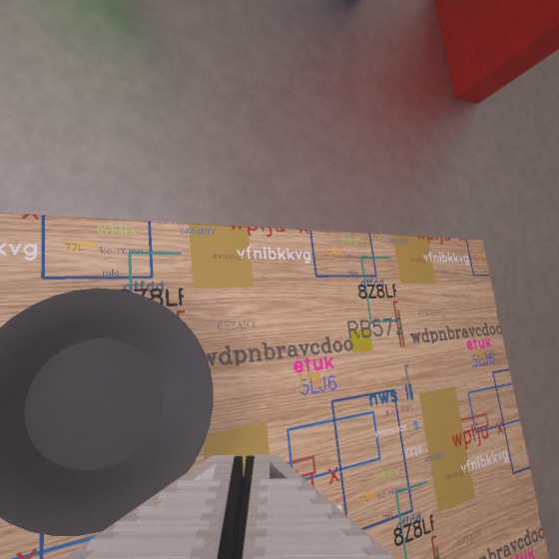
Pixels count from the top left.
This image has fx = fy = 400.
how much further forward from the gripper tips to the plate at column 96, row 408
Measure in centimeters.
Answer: Roughly 20 centimeters
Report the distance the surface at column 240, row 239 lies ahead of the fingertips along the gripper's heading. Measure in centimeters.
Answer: Roughly 31 centimeters
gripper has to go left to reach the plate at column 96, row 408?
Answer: Yes
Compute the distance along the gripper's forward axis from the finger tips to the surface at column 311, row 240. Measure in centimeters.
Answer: Roughly 35 centimeters
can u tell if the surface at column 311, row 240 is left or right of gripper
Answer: Right
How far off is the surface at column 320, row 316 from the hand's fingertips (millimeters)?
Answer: Roughly 329 millimeters
